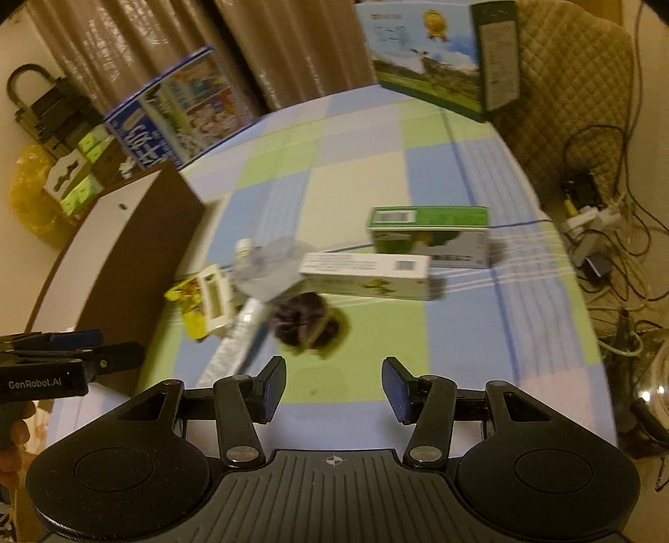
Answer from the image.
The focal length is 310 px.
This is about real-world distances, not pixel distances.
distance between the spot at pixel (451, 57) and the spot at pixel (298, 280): 39.9 cm
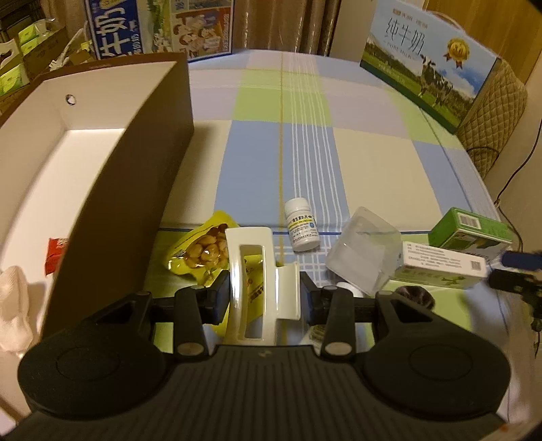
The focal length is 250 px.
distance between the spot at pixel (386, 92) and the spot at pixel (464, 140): 39.6 cm
